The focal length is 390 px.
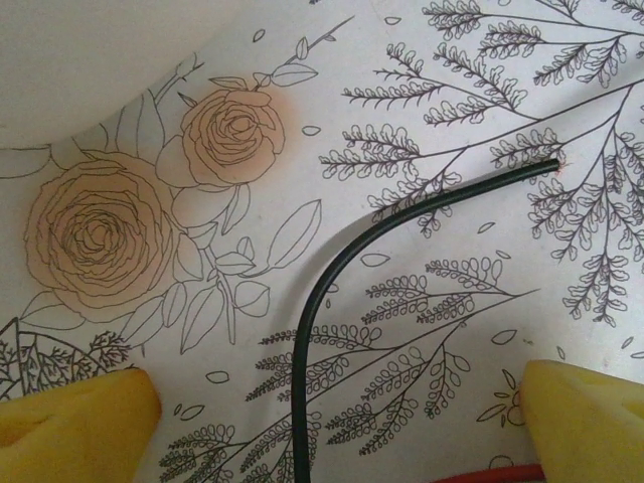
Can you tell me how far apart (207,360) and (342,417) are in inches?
1.39

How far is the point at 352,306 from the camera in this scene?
0.096m

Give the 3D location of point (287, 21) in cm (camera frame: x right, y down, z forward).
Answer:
(-1.0, -5.9, 10.4)

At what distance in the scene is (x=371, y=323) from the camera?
3.77 inches

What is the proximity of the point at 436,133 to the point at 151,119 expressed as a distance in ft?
0.243

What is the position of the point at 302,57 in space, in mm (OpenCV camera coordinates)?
(-6, -49, 103)

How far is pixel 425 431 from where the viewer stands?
0.306 ft

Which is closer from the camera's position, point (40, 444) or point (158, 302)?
point (40, 444)

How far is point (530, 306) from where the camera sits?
0.316 ft

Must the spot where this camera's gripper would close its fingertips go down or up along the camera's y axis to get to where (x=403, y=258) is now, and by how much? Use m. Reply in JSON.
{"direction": "up", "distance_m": 0.030}

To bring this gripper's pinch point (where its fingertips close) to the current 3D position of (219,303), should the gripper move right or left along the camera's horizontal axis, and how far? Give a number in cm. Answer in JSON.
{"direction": "left", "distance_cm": 2.8}

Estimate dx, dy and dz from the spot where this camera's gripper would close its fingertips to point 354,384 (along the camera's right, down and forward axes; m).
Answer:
(0.005, 0.000, 0.001)

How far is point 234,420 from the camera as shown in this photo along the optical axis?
0.093 meters

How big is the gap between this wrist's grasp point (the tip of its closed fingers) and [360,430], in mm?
12

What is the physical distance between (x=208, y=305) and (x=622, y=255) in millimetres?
104

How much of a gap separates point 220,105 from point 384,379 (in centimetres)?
8.1

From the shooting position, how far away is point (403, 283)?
0.318ft

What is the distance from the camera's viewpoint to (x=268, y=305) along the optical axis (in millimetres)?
96

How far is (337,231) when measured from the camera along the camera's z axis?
0.098 metres

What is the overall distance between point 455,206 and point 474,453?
0.060 meters

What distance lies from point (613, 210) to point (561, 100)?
32 mm

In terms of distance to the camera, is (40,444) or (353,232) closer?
(40,444)

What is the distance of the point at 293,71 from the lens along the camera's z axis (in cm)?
10.3

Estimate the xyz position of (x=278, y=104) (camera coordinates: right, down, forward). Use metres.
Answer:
(-0.012, -0.036, 0.102)

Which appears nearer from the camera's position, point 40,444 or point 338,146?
point 40,444
